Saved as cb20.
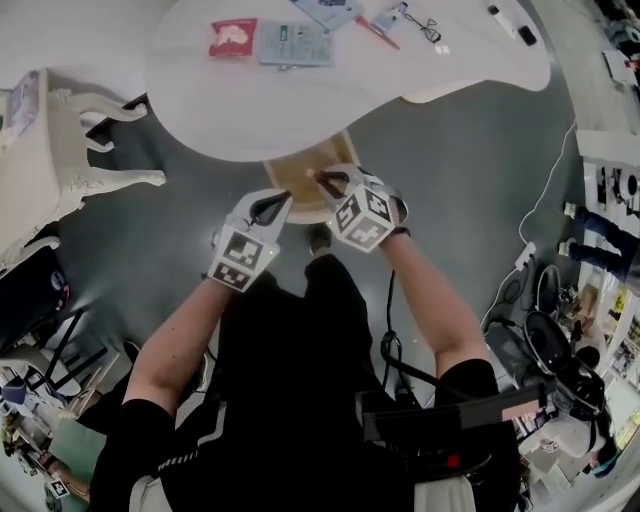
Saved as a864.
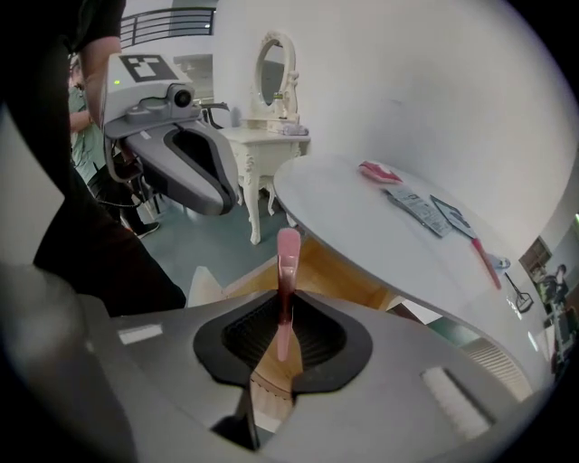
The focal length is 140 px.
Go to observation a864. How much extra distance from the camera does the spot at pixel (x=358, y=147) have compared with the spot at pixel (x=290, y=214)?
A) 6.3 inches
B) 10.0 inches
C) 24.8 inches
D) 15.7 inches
D)
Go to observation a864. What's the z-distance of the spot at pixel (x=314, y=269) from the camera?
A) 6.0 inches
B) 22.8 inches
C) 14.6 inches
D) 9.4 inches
C)
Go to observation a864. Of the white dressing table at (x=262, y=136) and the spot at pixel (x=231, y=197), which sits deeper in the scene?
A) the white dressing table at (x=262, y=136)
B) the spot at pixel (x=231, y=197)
A)
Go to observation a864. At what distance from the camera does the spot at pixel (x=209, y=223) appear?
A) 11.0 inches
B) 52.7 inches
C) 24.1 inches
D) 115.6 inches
B)
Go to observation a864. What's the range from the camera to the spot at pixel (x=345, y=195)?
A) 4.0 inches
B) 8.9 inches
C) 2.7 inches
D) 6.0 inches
B)
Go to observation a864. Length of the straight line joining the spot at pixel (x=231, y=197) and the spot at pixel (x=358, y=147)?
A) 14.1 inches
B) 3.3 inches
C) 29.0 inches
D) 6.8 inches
C)
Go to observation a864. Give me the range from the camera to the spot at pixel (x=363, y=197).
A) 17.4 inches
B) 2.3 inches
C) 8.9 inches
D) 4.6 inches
C)
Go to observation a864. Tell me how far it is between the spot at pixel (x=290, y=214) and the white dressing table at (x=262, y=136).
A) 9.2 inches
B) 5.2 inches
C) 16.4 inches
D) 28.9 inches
D)
